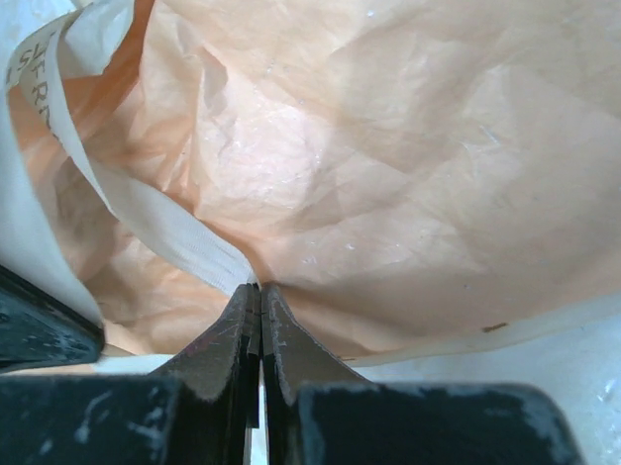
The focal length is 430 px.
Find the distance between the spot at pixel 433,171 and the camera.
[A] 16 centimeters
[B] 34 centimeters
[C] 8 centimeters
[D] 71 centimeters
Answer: [A]
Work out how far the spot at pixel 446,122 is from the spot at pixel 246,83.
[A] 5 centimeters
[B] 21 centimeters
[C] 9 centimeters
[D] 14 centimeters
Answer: [C]
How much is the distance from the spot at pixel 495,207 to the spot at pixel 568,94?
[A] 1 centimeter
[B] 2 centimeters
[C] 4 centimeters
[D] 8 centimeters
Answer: [C]
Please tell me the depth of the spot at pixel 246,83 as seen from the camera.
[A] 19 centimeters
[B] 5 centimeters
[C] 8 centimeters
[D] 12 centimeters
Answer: [A]
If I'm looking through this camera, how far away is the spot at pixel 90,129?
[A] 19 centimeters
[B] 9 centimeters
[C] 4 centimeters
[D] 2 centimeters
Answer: [A]
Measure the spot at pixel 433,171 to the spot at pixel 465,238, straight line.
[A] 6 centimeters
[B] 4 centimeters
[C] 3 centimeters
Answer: [C]
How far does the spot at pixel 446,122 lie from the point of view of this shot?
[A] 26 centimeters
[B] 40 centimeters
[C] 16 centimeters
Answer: [C]
